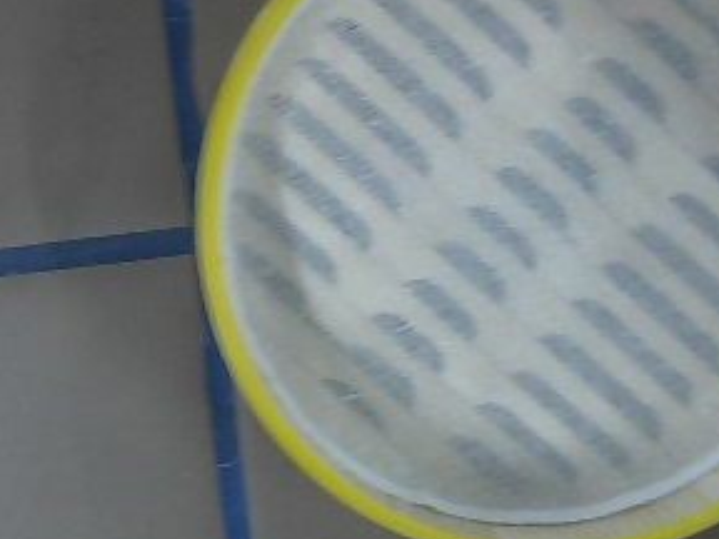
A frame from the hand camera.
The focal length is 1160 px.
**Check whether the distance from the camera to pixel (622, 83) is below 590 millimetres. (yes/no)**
Yes.

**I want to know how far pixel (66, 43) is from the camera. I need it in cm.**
Pixel (66, 43) sits about 38.9 centimetres away.

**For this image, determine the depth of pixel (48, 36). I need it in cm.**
I'd say 38.8 centimetres.

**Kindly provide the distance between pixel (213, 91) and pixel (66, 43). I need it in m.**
It's about 0.053 metres.

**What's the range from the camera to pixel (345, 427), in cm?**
Estimated at 39.7 centimetres.

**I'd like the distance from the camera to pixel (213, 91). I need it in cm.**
It's 39.9 centimetres away.

